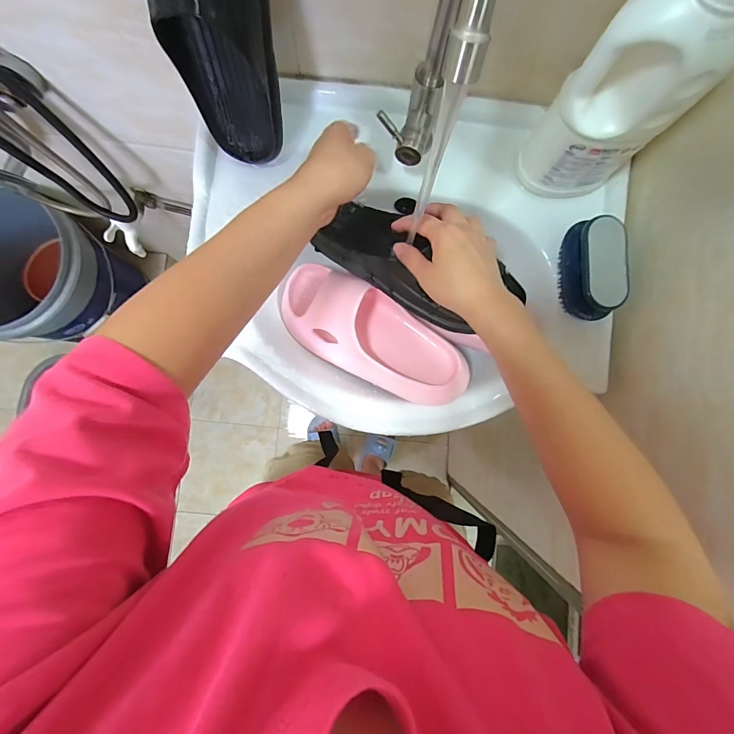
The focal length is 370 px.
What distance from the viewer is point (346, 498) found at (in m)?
0.356

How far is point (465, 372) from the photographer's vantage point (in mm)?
442

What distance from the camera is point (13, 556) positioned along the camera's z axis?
146mm

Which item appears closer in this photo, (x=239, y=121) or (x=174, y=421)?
(x=174, y=421)

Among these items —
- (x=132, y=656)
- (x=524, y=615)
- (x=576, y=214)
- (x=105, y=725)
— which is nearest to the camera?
(x=105, y=725)

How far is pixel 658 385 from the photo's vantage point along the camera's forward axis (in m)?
0.387

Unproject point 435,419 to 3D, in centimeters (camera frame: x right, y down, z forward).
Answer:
(8.2, 6.3, 44.5)

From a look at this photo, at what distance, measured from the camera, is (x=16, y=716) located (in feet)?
0.377

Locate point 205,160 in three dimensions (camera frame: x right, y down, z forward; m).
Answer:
(-0.187, -0.238, 0.429)

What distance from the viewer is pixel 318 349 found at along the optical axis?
0.457 meters

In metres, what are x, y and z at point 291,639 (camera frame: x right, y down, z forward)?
(-0.033, 0.121, 0.165)

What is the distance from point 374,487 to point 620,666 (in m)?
0.228

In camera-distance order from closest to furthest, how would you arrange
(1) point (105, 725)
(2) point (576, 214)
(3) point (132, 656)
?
(1) point (105, 725) → (3) point (132, 656) → (2) point (576, 214)

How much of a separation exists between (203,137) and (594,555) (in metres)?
0.545

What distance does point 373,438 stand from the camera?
121.7cm

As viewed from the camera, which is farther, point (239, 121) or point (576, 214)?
point (576, 214)

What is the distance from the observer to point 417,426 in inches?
17.50

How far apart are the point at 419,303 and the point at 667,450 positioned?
0.289m

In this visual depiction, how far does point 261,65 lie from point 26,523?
0.384 metres

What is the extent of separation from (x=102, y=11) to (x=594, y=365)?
65.4 cm

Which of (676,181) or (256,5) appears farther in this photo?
(676,181)

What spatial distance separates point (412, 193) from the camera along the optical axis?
457mm

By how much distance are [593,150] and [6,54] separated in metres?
0.670
